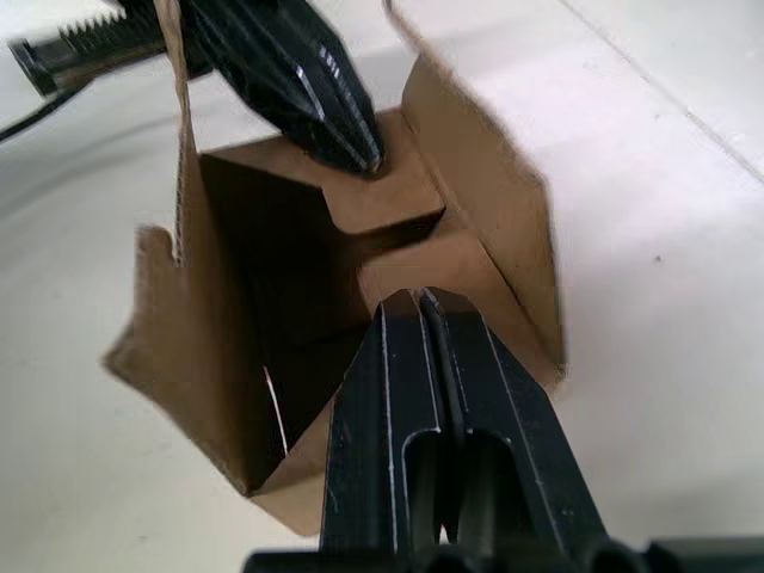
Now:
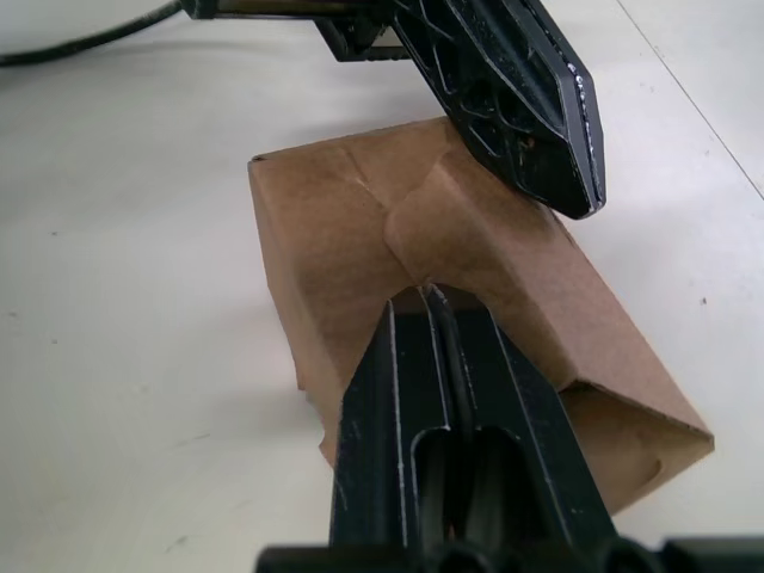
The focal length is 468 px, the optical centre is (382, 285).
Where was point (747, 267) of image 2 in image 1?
[708, 217]
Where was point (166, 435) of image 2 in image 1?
[134, 444]
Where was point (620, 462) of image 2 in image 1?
hidden
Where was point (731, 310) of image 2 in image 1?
[689, 263]
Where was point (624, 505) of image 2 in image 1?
hidden
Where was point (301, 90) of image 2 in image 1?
hidden
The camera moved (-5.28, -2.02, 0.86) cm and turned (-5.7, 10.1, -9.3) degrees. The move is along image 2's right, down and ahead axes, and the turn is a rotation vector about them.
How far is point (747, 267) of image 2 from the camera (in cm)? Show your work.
Match in image 1: (708, 217)
Lens distortion: too large to triangulate
Estimated depth ≈ 19.3 cm
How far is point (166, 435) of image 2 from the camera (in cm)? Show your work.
Match in image 1: (134, 444)
Lens distortion: small
Corrected for the turn = (134, 444) rotated by (5.7, -10.1, 9.3) degrees = (3, 357)
Shift in x = 3 - 166 = -163 px
Pixels from centre = 3 - 382 = -379 px
Depth = (focal length * move right - pixels from centre * move ahead) / shift = (468 * (-5.28) - (-379) * 0.86) / (-163) = (-2471.04 - (-325.94)) / (-163) = -2145.1 / (-163) = 13.2 cm
